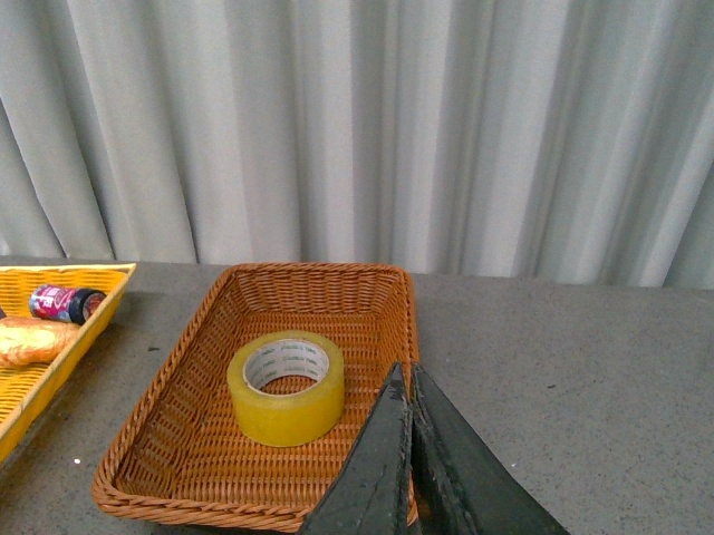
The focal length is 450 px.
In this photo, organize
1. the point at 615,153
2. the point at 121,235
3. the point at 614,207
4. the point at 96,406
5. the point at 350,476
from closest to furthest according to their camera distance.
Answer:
the point at 350,476
the point at 96,406
the point at 615,153
the point at 614,207
the point at 121,235

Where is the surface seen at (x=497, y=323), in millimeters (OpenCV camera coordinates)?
(186, 68, 593)

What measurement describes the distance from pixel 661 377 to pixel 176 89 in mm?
715

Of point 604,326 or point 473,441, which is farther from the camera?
point 604,326

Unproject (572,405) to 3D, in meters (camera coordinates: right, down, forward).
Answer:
(0.226, 0.139, 0.464)

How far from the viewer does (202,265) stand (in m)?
0.73

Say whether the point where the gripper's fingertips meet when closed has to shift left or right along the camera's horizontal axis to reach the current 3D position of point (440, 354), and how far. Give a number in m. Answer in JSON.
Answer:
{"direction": "right", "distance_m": 0.092}

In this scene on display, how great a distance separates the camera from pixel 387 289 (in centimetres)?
57.7

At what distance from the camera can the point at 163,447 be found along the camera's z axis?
380 mm

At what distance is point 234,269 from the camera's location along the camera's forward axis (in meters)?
0.58

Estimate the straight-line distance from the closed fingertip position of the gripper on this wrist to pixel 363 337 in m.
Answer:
0.45

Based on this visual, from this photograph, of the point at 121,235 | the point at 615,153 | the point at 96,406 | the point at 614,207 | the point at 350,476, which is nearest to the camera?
the point at 350,476

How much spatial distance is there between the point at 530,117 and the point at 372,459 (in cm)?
60.9

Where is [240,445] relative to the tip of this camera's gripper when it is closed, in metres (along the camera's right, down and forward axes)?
(-0.116, 0.137, 0.307)

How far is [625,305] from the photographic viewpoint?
2.075 ft

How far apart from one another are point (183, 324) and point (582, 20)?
636mm

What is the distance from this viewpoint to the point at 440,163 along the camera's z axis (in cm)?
63.0

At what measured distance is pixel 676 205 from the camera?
2.016 ft

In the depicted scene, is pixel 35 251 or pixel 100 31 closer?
pixel 100 31

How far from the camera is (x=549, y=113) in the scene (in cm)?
57.6

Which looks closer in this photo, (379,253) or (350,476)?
(350,476)

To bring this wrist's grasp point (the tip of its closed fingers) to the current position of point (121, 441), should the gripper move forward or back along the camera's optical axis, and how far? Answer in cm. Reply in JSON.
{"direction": "forward", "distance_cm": 24.5}

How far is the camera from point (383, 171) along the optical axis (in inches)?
26.63

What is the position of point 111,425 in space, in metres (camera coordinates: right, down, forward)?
(-0.249, 0.154, 0.444)

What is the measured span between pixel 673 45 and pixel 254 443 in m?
0.66

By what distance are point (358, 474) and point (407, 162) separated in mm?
627

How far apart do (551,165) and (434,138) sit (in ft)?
0.58
